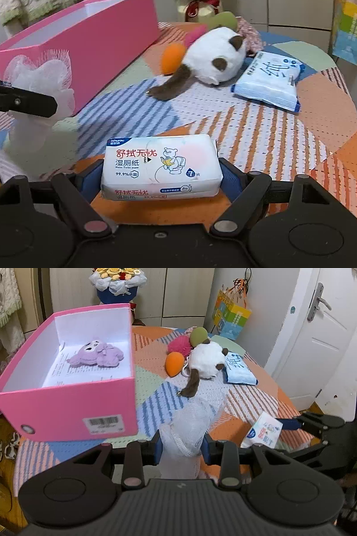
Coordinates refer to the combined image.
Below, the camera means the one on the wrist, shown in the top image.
Checking the puff at column 44, row 78 against the white wet-wipe pack at column 161, row 165, the one with less depth is the white wet-wipe pack.
Looking through the camera, the box at column 98, row 45 is about 30.2 centimeters away.
Measured in 3D, the distance from the white wet-wipe pack at column 161, row 165 to the puff at column 44, row 78 is 11.9 centimeters.
The maximum extent of the white wet-wipe pack at column 161, row 165 is roughly 7.0 centimeters.
